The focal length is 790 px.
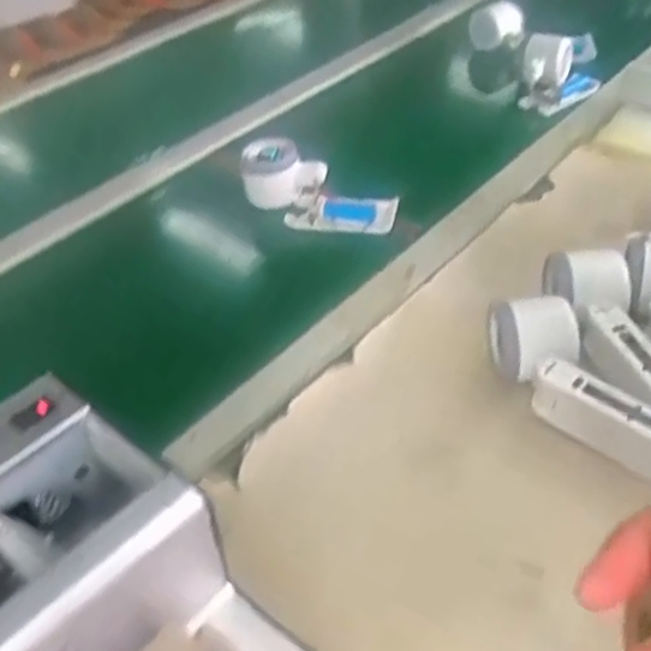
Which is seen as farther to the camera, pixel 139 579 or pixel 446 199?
pixel 446 199

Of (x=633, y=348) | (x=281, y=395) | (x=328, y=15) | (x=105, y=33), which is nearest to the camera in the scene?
(x=633, y=348)

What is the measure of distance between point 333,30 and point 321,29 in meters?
0.033

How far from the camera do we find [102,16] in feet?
3.999

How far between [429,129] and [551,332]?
0.696 m

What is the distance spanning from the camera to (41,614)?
0.300 metres

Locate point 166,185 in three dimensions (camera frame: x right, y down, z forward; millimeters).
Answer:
(-163, -143, 803)

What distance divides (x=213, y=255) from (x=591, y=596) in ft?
2.197

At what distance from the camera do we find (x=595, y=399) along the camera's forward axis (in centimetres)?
49.5

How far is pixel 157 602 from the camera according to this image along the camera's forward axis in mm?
342

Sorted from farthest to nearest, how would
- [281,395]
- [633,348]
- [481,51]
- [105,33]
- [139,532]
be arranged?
[105,33], [481,51], [281,395], [633,348], [139,532]

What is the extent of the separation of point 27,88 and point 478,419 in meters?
0.949

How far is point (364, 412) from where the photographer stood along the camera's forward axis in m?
0.558

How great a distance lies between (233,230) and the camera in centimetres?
82.3

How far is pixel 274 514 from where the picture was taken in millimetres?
491

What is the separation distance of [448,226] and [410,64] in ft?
1.469

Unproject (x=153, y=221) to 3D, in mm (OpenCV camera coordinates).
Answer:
(-184, -111, 836)

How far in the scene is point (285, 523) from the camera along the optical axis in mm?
487

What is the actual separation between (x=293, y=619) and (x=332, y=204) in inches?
15.91

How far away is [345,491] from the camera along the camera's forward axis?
0.512 m

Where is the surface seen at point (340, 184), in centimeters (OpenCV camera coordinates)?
(2.5, -23.9, 132.8)

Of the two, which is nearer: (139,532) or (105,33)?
(139,532)

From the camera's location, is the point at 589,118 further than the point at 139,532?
Yes
